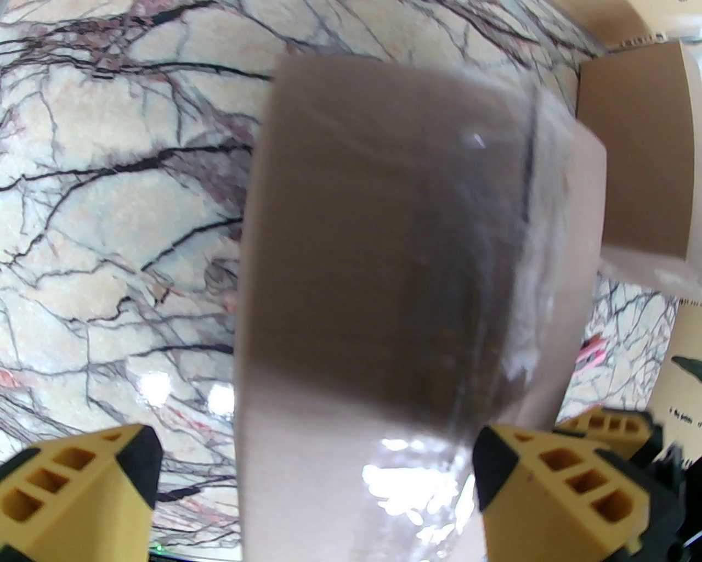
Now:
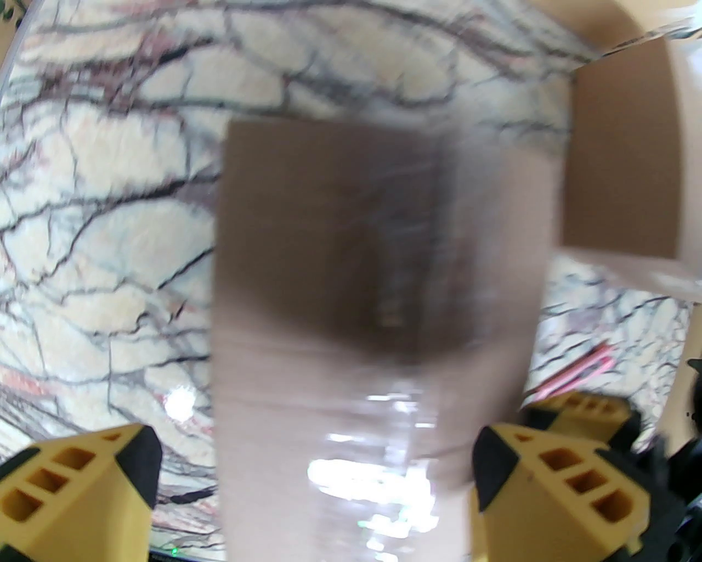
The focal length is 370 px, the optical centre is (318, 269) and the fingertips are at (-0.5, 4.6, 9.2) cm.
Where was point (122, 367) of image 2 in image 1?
[101, 357]
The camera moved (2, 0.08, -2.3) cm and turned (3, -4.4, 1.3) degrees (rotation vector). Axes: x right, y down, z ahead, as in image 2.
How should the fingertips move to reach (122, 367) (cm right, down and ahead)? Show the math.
In image 1: (101, 357)
Lens distortion: too large to triangulate
Depth ≈ 26.8 cm
Right of the camera ≈ -16.5 cm
Down from the camera ≈ 8.3 cm
From the fingertips = (right, down, depth) - fingertips = (-16.5, 8.3, 26.8) - (-0.5, 4.6, 9.2) = (-16.0, 3.7, 17.6) cm
If I closed now, would that point be between the fingertips? no
